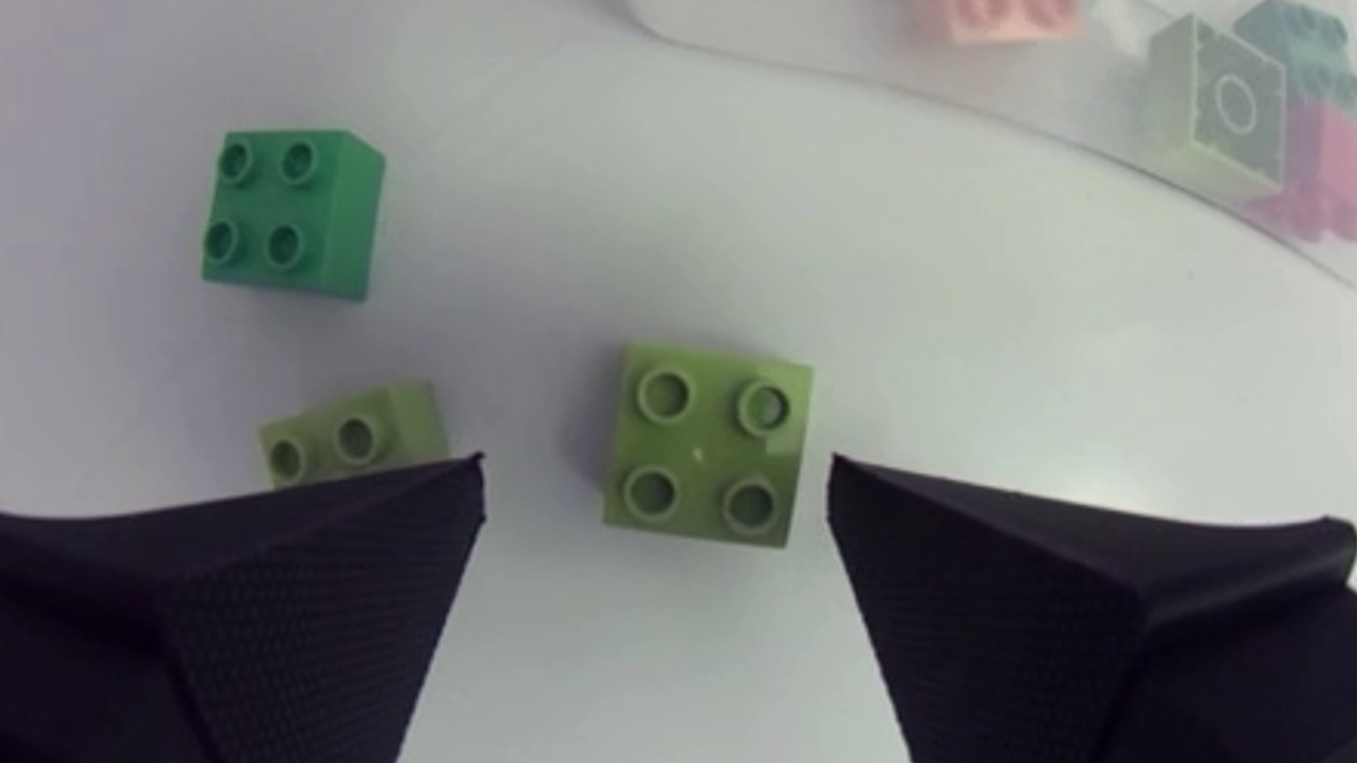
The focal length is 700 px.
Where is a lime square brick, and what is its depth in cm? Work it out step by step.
Pixel: (709, 441)
Edges: (614, 432), (800, 457)
Apparent size = sqrt((800 - 614)^2 + (457 - 432)^2) = 188 px
Actual size ≈ 3.1 cm
Distance = focal length * actual size / apparent size = 700 * 3.1 / 188 = 11.5 cm
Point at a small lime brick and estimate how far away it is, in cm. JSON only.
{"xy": [352, 435], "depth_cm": 11.6}
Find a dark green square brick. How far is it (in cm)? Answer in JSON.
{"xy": [293, 213], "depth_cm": 12.0}
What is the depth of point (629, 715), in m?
0.126
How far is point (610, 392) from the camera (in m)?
0.133
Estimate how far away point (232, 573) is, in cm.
4.9
